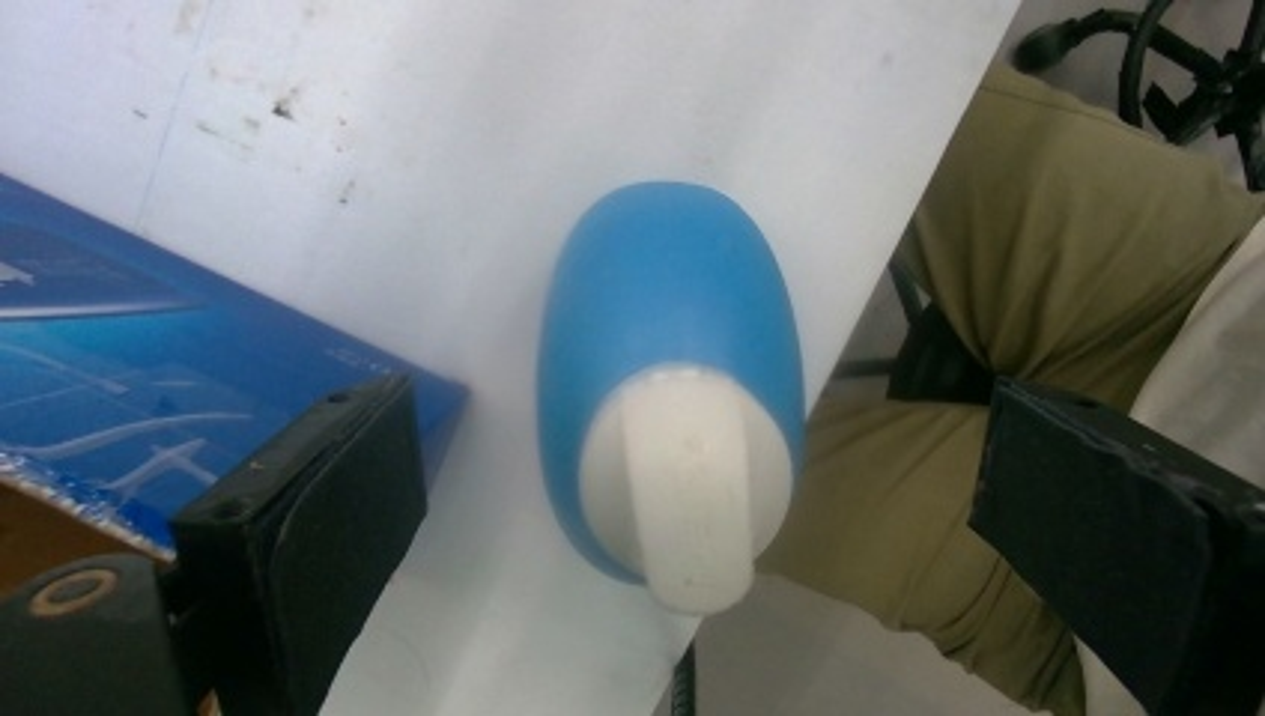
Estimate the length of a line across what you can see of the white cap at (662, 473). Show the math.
Actual size ≈ 3.2 cm
Edges: (589, 437), (776, 530)
Size in pixels = √((776 - 589)² + (530 - 437)²) = 209 px
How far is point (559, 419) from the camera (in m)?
0.11
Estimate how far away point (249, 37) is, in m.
0.26
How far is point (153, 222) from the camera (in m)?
0.27
